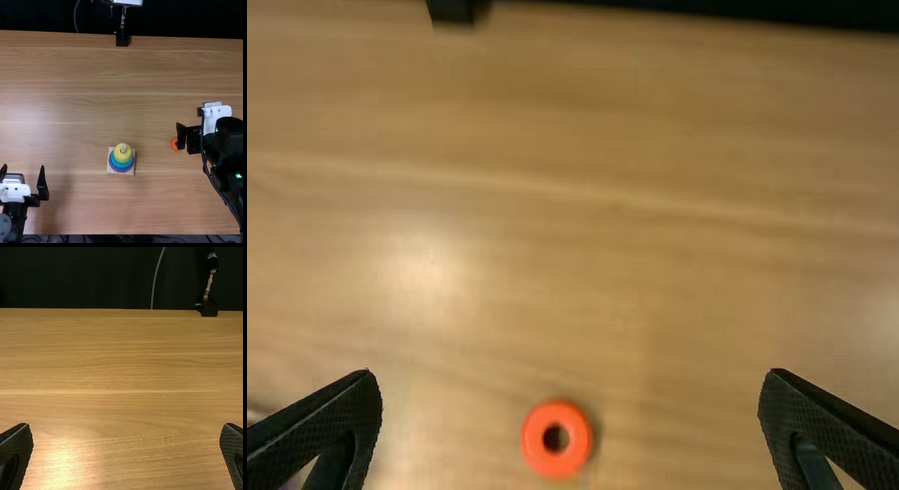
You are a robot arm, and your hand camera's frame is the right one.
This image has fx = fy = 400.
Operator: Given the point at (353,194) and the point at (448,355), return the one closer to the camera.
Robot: Comparing the point at (353,194) with the point at (448,355), the nearer to the camera is the point at (448,355).
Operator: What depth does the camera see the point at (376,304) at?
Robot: Along the camera's viewing axis, the point at (376,304) is 30.0cm out.
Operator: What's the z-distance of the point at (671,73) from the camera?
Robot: The picture puts the point at (671,73) at a depth of 40.4cm.
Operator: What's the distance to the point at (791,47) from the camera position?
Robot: From the lens, the point at (791,47) is about 42.0cm away.
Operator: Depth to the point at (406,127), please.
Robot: Measured from the camera, the point at (406,127) is 37.9cm away.
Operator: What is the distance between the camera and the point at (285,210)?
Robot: Measured from the camera, the point at (285,210) is 34.0cm away.
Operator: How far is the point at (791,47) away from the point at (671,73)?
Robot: The vector from the point at (791,47) to the point at (671,73) has a length of 14.0cm.
